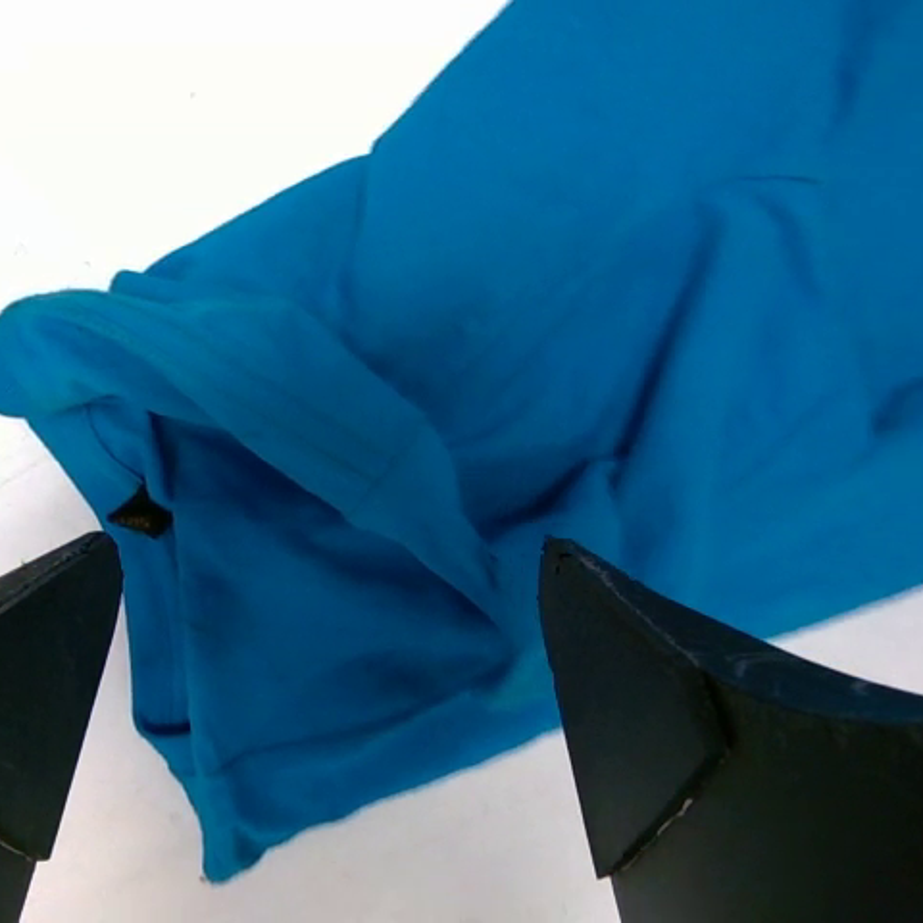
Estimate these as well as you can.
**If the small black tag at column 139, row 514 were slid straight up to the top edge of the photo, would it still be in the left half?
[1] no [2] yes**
2

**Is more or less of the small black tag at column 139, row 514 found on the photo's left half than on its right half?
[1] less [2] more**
2

